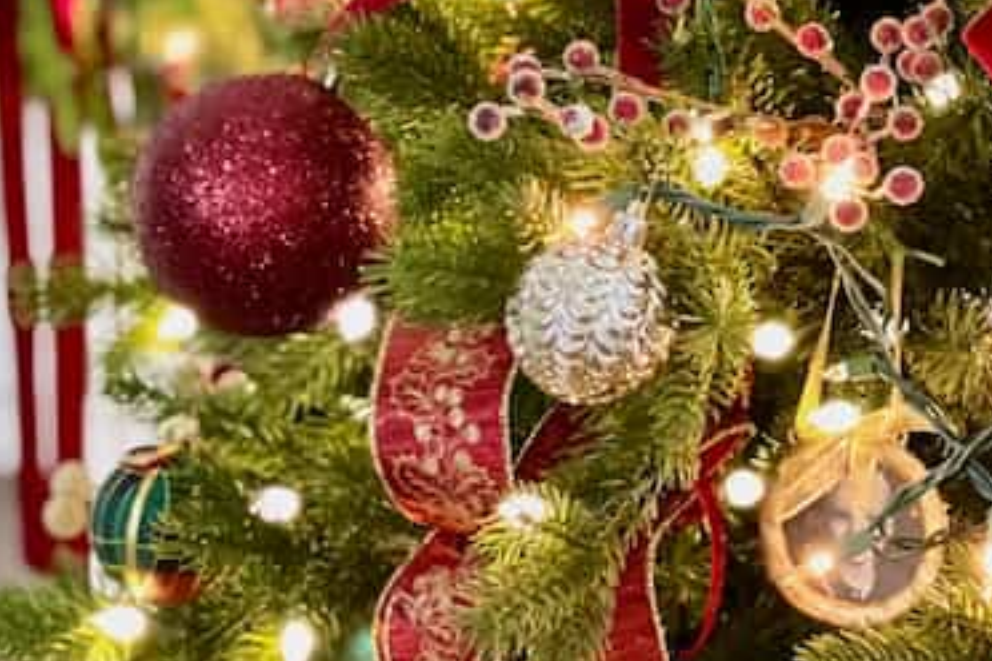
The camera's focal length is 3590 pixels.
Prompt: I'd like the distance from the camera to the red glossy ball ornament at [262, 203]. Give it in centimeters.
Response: 152.4 centimeters

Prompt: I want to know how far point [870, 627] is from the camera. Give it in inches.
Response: 54.4 inches

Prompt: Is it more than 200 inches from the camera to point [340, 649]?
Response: nope

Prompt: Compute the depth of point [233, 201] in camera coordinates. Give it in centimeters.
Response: 152.4 centimeters

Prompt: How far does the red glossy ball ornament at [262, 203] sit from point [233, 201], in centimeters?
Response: 1.3 centimeters

